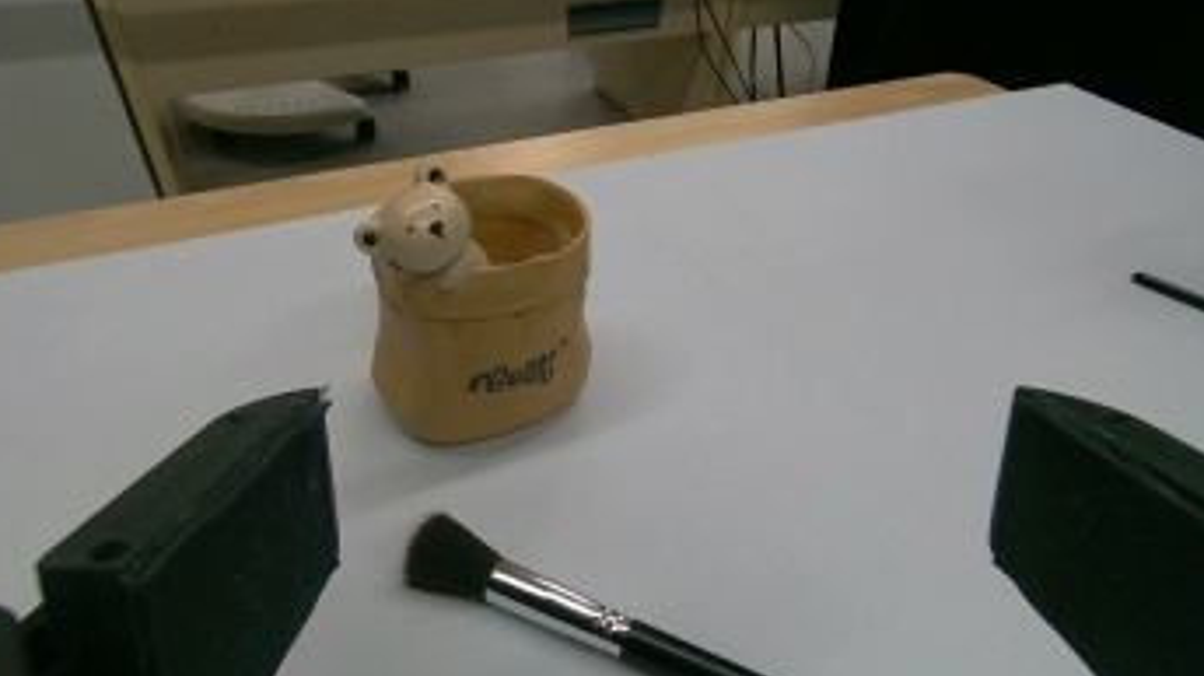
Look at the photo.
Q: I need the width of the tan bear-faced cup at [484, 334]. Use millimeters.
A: Best guess: 71 millimeters.
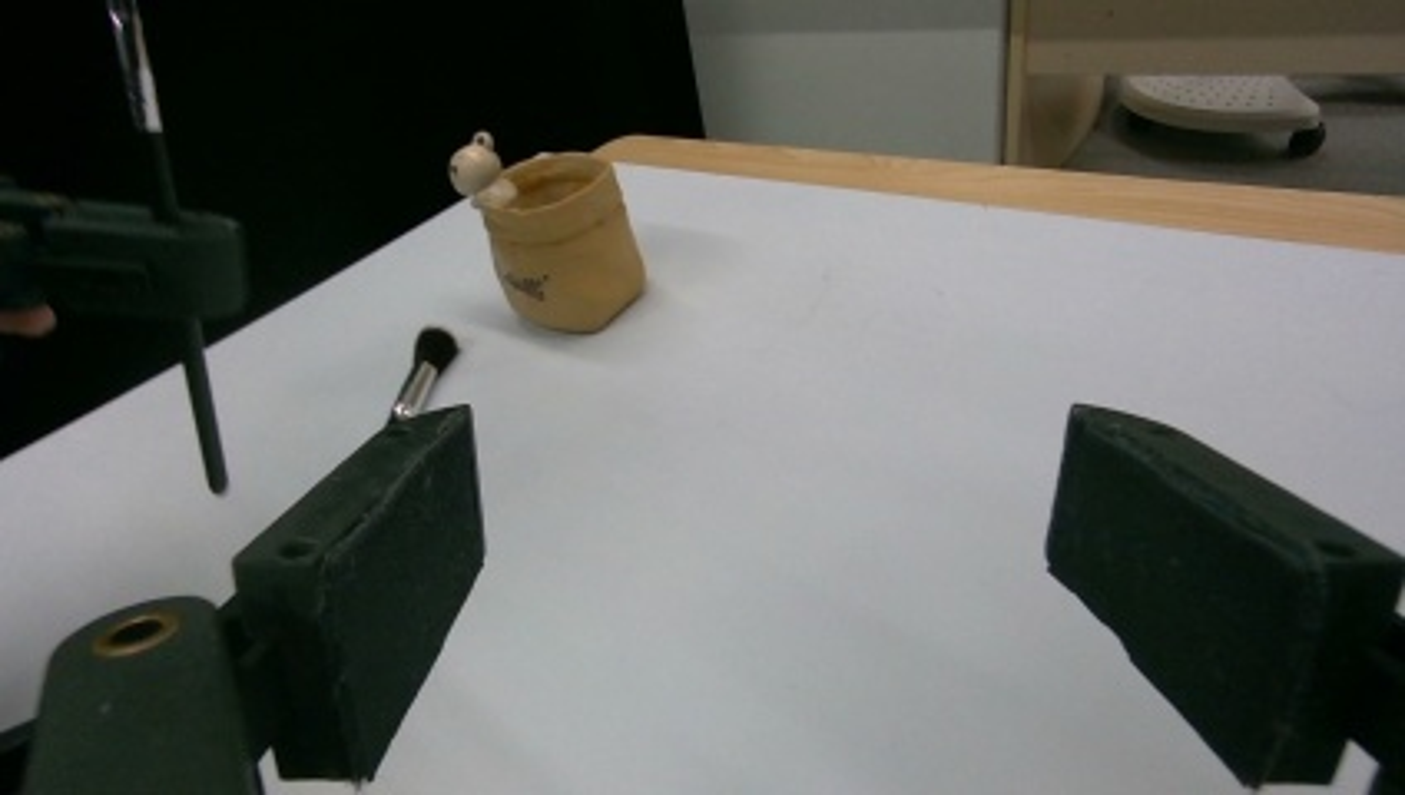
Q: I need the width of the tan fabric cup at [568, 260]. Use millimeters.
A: Best guess: 75 millimeters.
